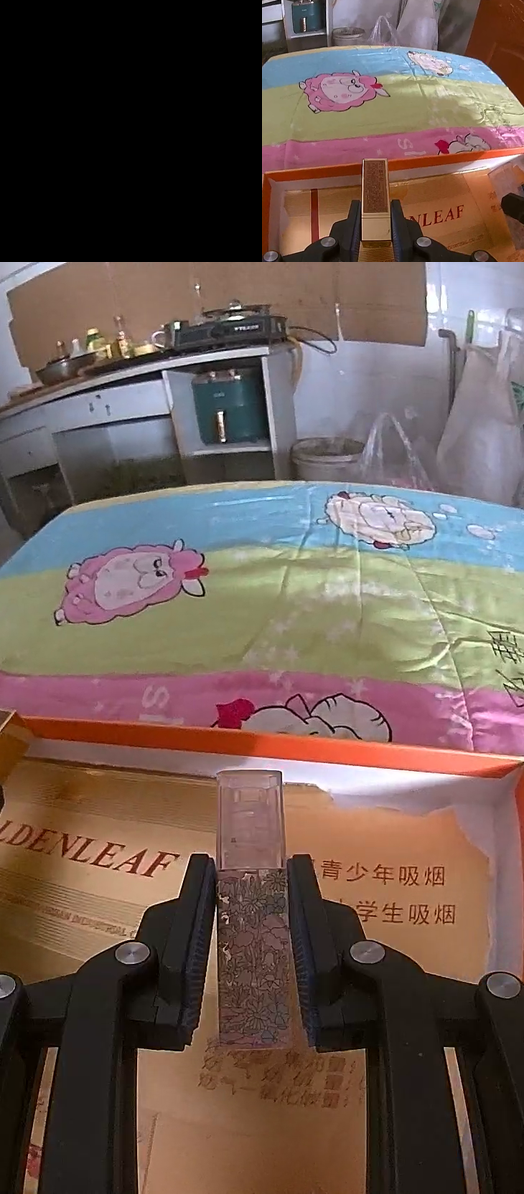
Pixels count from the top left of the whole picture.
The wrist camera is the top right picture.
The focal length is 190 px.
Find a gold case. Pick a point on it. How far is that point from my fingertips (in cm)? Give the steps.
Where the fingertips would meet: at (376, 206), depth ≈ 13.1 cm
Gold case: at (376, 188), depth ≈ 11.9 cm
Forward = object depth - fingertip depth = 11.9 - 13.1 = -1.2 cm
Right of the fingertips ≈ 0.0 cm
Down from the fingertips ≈ -1.5 cm
Straight-line distance = √(forward² + right² + down²) = √((-1.2)² + 0.0² + (-1.5)²) = 1.9 cm
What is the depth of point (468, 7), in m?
0.87
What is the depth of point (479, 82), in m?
0.32
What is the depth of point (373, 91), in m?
0.26
